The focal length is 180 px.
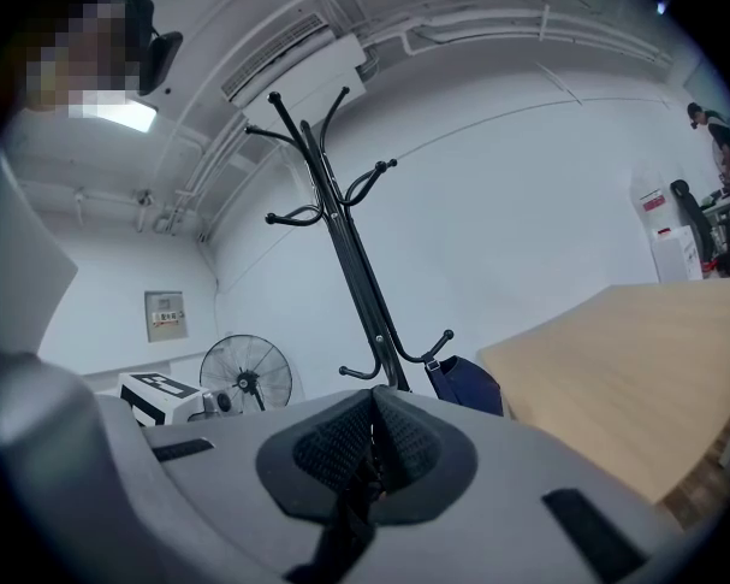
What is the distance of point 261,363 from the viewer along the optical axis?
1.372 metres

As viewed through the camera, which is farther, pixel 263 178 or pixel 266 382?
pixel 263 178

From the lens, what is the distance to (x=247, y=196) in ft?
5.779

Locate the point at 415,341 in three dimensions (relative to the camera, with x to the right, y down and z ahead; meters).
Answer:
(0.319, 0.313, 1.101)

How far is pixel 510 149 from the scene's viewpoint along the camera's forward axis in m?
0.847

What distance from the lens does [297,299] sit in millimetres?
1443

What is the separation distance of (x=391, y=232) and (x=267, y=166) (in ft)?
5.332

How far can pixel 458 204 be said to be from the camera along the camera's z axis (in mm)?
1010

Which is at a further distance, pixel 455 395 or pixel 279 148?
pixel 279 148

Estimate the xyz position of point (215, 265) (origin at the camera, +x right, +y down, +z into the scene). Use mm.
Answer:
(-1958, -355, 2010)

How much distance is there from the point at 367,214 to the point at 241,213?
159.0cm

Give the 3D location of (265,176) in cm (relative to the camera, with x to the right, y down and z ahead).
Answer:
(-108.1, -124.7, 164.8)

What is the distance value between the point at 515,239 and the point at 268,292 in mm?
1949

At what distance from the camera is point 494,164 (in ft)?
2.958

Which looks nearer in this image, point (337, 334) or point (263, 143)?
point (337, 334)

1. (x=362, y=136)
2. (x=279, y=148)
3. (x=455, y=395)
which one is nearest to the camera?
(x=455, y=395)

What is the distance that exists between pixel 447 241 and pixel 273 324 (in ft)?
5.122

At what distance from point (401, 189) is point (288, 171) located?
115.8 centimetres

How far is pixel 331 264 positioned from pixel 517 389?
131.2 centimetres

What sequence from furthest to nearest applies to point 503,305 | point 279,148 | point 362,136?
point 279,148 → point 362,136 → point 503,305

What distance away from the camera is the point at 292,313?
4.794 ft

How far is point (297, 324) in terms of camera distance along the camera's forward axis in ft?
4.723

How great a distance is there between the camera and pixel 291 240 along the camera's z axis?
1478 millimetres
